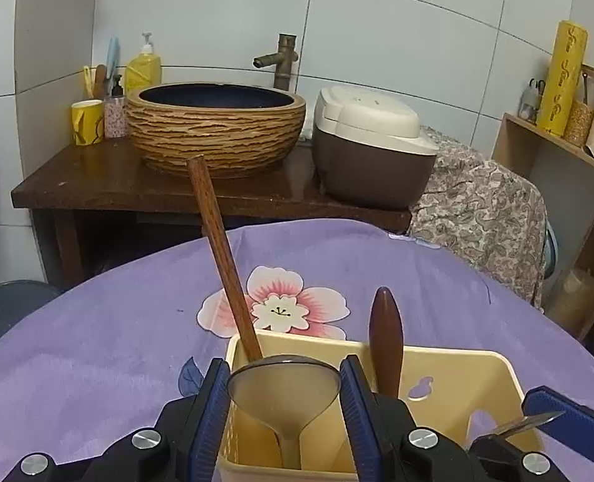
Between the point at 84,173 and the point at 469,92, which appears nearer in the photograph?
the point at 84,173

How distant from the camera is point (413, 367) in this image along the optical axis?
179 mm

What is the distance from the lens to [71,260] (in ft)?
2.318

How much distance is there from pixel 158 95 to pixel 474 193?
2.358 feet

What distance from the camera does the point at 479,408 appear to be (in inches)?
7.09

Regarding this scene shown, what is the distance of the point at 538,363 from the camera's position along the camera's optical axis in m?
0.381

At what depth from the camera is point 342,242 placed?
21.16 inches

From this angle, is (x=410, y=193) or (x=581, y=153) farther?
(x=581, y=153)

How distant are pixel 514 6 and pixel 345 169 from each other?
2.984 ft

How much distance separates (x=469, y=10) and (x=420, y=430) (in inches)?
48.26

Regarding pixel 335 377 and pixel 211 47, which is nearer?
pixel 335 377

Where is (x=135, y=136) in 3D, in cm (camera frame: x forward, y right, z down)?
(68.4, -31.2, -20.7)

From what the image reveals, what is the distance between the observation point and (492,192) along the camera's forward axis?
27.56 inches

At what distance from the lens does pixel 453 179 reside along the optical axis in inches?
29.73

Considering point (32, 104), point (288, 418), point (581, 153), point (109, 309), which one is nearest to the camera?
point (288, 418)

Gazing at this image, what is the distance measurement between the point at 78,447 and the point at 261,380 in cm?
22.6

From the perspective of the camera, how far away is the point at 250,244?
1.575ft

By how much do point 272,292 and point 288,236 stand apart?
0.319ft

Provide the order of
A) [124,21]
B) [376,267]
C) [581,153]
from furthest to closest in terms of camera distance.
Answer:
[124,21] → [581,153] → [376,267]

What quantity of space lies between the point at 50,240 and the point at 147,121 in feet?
1.287

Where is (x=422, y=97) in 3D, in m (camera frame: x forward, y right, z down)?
(1.061, 0.375, -0.434)

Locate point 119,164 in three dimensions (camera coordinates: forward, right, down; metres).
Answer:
(0.735, -0.369, -0.164)

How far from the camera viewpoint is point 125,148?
32.55 inches
